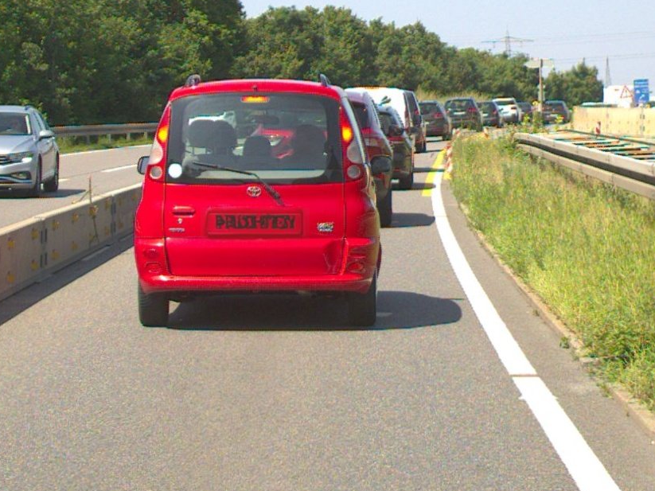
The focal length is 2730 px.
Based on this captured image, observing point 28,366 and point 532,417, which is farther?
point 28,366

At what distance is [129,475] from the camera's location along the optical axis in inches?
442

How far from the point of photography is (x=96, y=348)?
55.6 feet

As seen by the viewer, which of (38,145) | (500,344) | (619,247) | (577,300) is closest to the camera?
(500,344)

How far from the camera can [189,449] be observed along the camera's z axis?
12.0 metres

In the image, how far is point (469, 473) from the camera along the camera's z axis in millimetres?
11260

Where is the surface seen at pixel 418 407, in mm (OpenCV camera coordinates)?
(453, 801, 13645)

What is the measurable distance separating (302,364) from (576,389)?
76.9 inches

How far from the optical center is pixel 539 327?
60.4 ft

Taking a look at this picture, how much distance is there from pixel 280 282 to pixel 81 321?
1.80m

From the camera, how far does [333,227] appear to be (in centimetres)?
1774

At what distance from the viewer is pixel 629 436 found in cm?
1251

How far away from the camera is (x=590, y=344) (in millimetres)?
16702

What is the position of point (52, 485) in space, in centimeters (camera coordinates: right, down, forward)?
(-110, 95, 1095)

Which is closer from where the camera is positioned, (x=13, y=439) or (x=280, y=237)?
(x=13, y=439)

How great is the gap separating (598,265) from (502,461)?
25.3ft

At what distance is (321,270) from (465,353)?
1.60 meters

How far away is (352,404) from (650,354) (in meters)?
2.43

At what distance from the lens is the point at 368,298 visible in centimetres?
1809

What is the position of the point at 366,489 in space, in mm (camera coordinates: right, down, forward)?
(159, 977, 11058)

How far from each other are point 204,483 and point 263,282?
6795 mm

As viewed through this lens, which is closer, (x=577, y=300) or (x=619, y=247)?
(x=577, y=300)

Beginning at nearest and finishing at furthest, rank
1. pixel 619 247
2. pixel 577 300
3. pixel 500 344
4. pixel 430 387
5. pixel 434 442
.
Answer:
pixel 434 442 < pixel 430 387 < pixel 500 344 < pixel 577 300 < pixel 619 247
